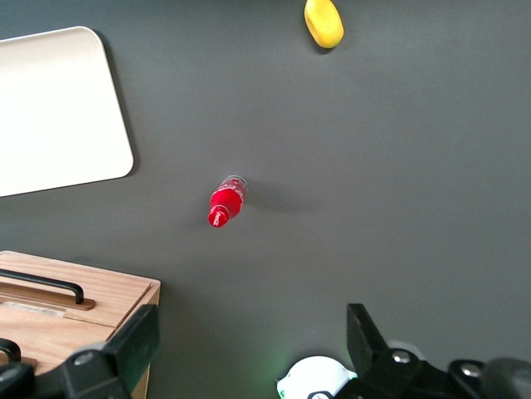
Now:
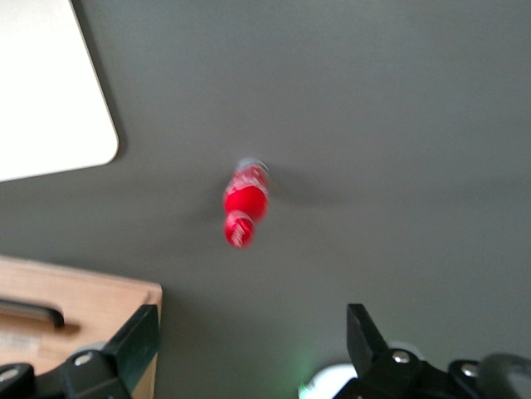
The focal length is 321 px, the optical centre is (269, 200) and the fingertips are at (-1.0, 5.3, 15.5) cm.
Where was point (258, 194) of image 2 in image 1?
[234, 196]
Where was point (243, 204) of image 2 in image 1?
[222, 201]
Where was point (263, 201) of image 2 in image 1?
[239, 202]
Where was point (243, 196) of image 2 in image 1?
[223, 197]
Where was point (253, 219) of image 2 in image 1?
[229, 212]
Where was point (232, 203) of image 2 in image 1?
[215, 200]
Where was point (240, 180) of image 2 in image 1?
[222, 187]
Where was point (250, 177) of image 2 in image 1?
[230, 184]
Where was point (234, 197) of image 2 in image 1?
[216, 196]
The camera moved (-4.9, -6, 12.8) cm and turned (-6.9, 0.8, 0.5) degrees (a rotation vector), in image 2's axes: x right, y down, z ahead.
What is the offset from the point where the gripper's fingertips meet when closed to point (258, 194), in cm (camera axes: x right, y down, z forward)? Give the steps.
In image 1: (234, 196)
Lens distortion: small
Without the rotation = (234, 196) rotated by (6.9, -0.8, -0.5) degrees = (229, 157)
Shift in y = 157 - 194 = -37 px
Pixels from centre = 157 - 200 = -43 px
Depth = (focal length × move down - pixels from centre × move ahead) / shift = (321 × (-6) - (-43) × 12.8) / (-37) = (-1926 - (-550.4)) / (-37) = -1375.6 / (-37) = 37.2 cm
Right of the camera = (x - centre x) × depth / focal length = (258 - 269) × 37.2 / 321 = -1.3 cm
Down from the camera = (y - centre y) × depth / focal length = (194 - 200) × 37.2 / 321 = -0.7 cm
From the fingertips = (right, down, depth) - fingertips = (-1.3, -0.7, 37.2) - (-1.0, 5.3, 15.5) = (-0.3, -6.0, 21.7) cm
Is that point where the fingertips would close? no
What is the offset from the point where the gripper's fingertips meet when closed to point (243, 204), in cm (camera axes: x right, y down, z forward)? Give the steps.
In image 1: (222, 201)
Lens distortion: small
Without the rotation = (222, 201) rotated by (6.9, -0.8, -0.5) degrees = (217, 163)
Shift in y = 163 - 204 = -41 px
Pixels from centre = 163 - 200 = -37 px
Depth = (focal length × move down - pixels from centre × move ahead) / shift = (321 × (-6) - (-37) × 12.8) / (-41) = (-1926 - (-473.6)) / (-41) = -1452.4 / (-41) = 35.4 cm
Right of the camera = (x - centre x) × depth / focal length = (243 - 269) × 35.4 / 321 = -2.9 cm
Down from the camera = (y - centre y) × depth / focal length = (204 - 200) × 35.4 / 321 = 0.4 cm
From the fingertips = (right, down, depth) - fingertips = (-2.9, 0.4, 35.4) - (-1.0, 5.3, 15.5) = (-1.9, -4.9, 19.9) cm
Is that point where the fingertips would close? no
